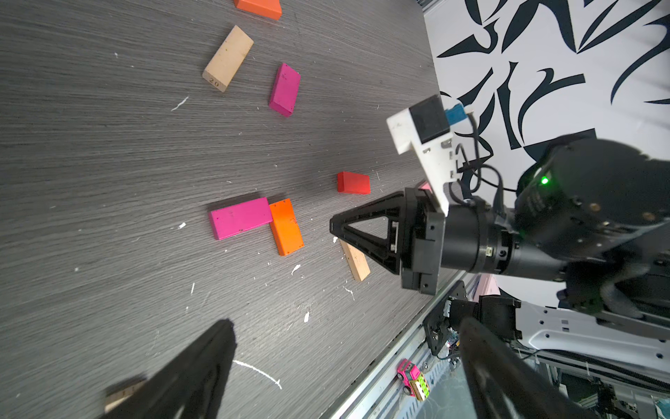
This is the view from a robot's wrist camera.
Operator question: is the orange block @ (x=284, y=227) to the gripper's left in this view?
yes
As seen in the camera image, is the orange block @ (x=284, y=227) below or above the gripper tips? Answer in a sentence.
The orange block @ (x=284, y=227) appears above the gripper tips in the camera image.
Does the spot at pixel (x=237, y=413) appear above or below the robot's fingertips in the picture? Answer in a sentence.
The spot at pixel (x=237, y=413) appears below the robot's fingertips in the picture.
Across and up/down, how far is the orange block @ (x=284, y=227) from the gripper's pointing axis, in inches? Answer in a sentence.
It's 2.7 in to the left and 2.6 in down in the gripper's frame.
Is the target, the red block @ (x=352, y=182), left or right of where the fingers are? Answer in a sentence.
With respect to the fingers, the red block @ (x=352, y=182) is located on the right.
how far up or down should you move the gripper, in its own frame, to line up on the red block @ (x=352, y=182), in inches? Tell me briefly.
You'd move 2.1 in down.
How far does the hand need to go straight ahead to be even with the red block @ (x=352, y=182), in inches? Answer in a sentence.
Measured along the approach axis, the fingertips are short of the red block @ (x=352, y=182) by 11.1 in.
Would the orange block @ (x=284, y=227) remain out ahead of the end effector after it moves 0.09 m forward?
yes
